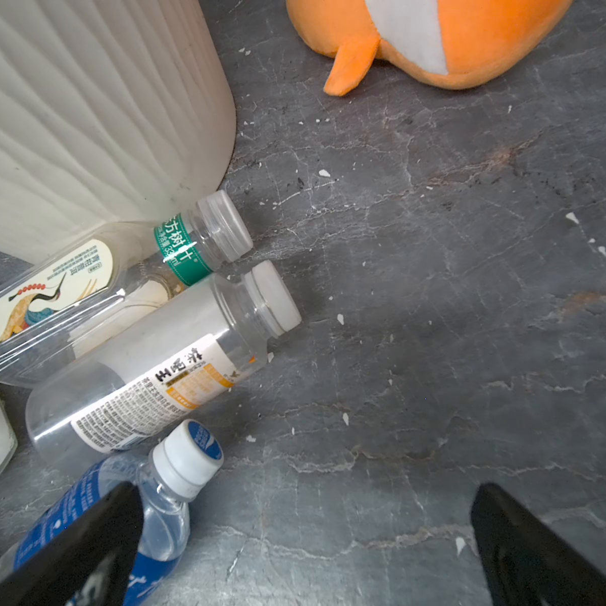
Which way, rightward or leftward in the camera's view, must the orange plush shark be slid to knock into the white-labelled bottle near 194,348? Leftward
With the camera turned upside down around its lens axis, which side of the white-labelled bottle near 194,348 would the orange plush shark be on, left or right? Left
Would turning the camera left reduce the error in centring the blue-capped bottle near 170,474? Yes
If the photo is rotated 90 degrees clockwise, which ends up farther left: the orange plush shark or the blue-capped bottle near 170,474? The blue-capped bottle
